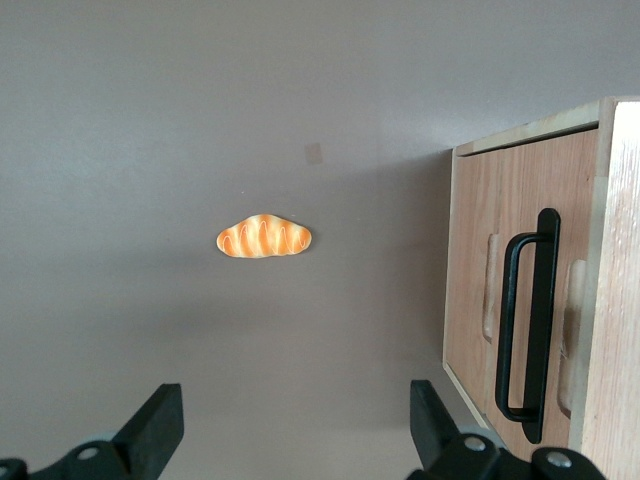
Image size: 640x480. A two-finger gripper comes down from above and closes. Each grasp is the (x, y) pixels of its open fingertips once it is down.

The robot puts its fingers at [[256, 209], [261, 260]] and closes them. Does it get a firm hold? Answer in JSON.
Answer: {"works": true}

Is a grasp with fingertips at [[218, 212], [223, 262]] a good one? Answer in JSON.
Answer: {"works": false, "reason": "slips"}

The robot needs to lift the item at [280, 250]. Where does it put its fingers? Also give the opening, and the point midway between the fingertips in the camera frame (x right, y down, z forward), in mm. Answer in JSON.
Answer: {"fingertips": [[263, 207], [267, 261]], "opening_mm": 80, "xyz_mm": [-86, -16, 579]}

